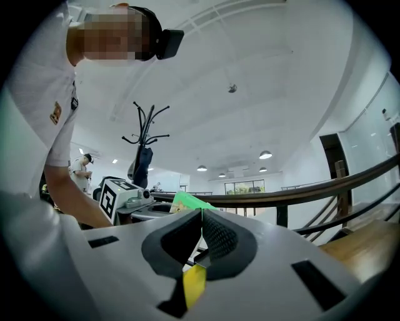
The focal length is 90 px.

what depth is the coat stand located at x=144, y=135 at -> The depth is 0.66m.
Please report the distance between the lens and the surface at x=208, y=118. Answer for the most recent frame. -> 3.41m.
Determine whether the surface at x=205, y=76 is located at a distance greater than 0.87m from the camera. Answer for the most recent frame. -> yes
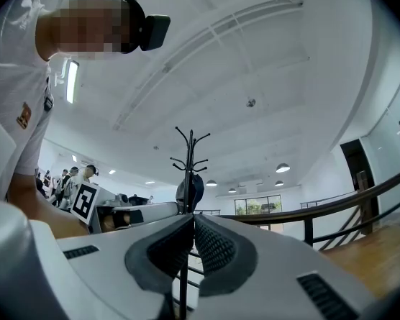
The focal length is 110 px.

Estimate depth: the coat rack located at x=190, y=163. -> I'd estimate 0.88m.
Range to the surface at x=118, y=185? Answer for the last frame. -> 6.24m or so.
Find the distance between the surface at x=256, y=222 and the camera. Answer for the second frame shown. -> Estimated at 0.73m.
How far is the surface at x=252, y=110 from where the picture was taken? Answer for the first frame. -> The depth is 2.91m.
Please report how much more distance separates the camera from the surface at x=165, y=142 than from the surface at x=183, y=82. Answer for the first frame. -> The gap is 2.54m.
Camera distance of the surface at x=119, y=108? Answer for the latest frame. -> That's 2.54m.
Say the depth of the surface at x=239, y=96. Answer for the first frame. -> Its depth is about 2.49m.
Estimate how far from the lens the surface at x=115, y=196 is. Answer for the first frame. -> Close to 0.13m.
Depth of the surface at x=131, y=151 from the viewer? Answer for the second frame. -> Roughly 4.43m.
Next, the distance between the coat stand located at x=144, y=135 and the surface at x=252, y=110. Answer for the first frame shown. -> I get 3.61m.
